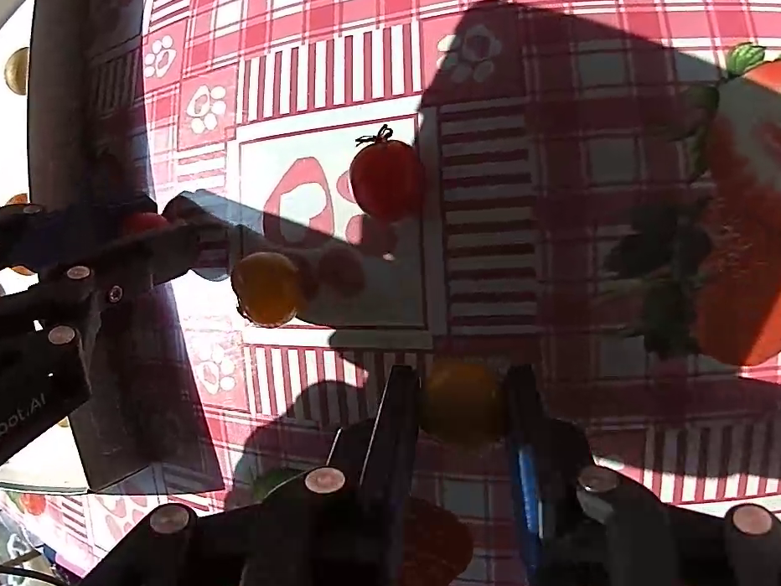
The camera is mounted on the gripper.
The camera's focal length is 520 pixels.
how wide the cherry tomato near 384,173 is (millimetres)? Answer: 20 mm.
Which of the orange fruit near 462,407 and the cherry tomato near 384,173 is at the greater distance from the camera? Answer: The cherry tomato.
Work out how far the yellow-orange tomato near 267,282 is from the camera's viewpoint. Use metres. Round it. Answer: 0.14 m.
